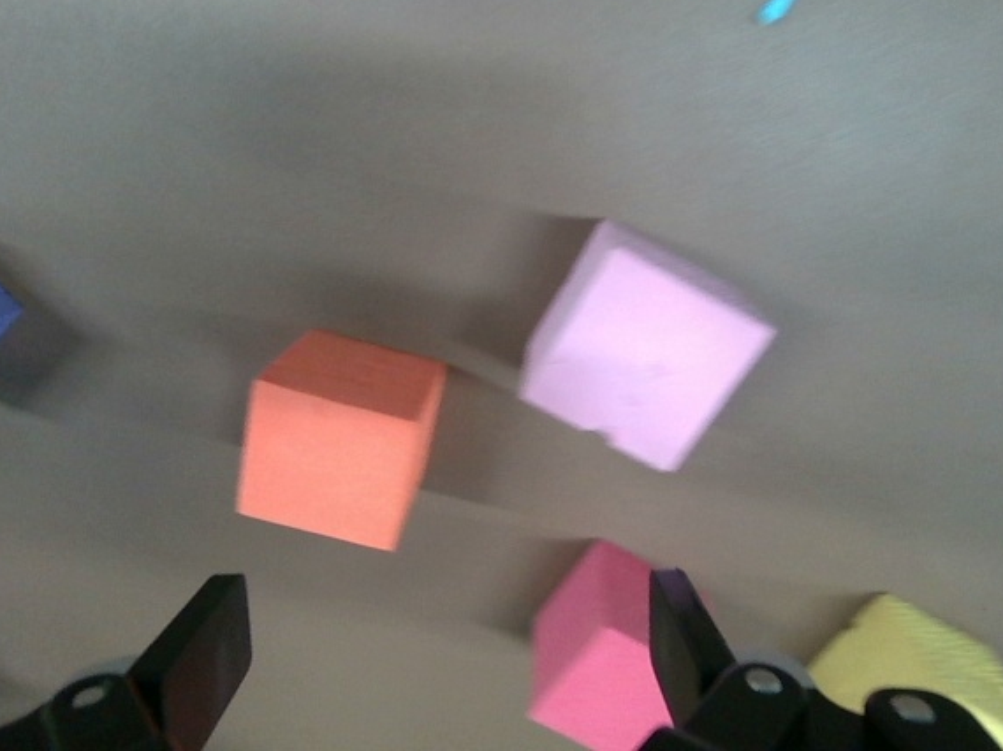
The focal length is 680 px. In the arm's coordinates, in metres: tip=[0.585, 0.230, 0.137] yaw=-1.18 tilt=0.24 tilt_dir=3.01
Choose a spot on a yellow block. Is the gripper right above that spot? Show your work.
Yellow block: at (931, 662)
Spot straight below the gripper: (504, 367)
Error right in the picture ≈ 0.182 m
Error up in the picture ≈ -0.115 m
Picture right, in the arm's axes = (cos(yaw), sin(yaw)) = (cos(-1.18), sin(-1.18)) = (0.381, -0.925)
Picture up, in the arm's axes = (-sin(yaw), cos(yaw)) = (0.925, 0.381)
Move = error right × picture right + error up × picture up = 0.182 × (0.381, -0.925) + (-0.115) × (0.925, 0.381) = (-0.037, -0.212) m
New position = tip + move = (0.585, 0.230) + (-0.037, -0.212) = (0.548, 0.018) m
Distance to move = √((-0.037)² + (-0.212)²) = 0.215 m
Lined up (within 0.02 m)? 0.215 ≥ 0.02, so no
